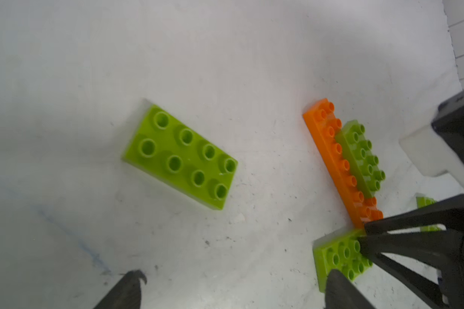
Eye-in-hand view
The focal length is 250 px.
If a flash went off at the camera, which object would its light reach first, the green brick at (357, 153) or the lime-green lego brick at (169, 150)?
the lime-green lego brick
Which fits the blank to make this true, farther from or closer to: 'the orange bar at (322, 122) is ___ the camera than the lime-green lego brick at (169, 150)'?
farther from
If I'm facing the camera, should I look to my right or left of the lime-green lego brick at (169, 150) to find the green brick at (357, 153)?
left
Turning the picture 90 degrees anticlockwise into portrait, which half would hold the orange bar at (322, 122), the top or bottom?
top
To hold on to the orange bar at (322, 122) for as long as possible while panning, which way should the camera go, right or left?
right
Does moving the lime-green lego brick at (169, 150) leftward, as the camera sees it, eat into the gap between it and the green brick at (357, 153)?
no
